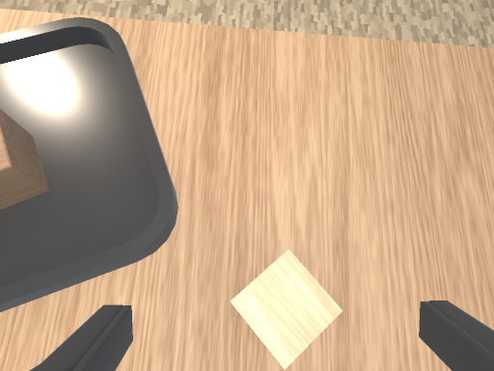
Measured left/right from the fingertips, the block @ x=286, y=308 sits 0.008 m to the right.
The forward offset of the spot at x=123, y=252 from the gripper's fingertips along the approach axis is 0.062 m.
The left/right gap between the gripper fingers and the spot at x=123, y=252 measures 0.070 m to the left.
